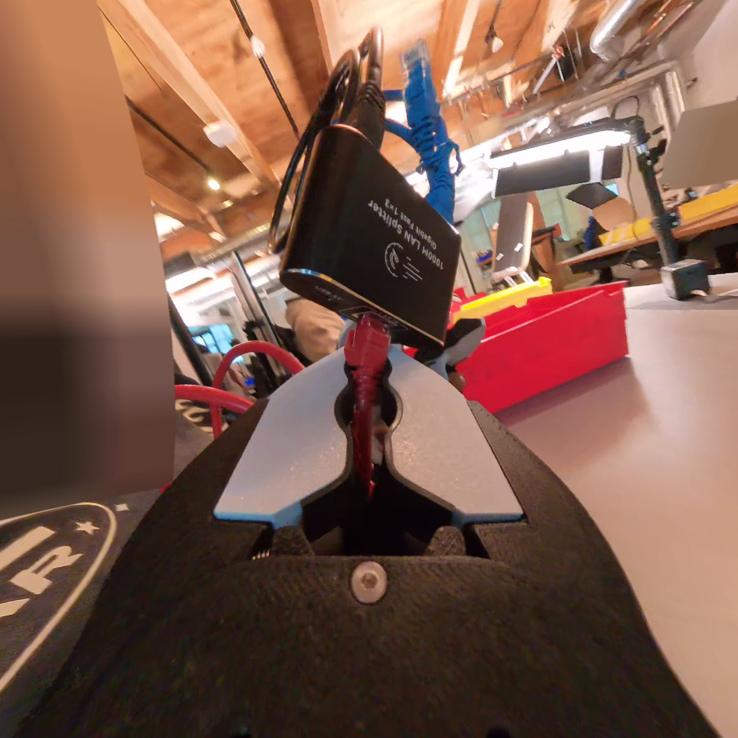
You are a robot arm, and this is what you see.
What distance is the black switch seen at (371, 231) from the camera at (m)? About 0.098 m.
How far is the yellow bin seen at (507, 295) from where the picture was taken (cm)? 89.3 cm or so.
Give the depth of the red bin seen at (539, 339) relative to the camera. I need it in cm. Depth: 40.2 cm.
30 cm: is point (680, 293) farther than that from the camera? yep
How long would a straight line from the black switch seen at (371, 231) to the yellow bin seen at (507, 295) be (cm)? I'd say 90.5 cm.
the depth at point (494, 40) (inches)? Looks like 134.9 in.
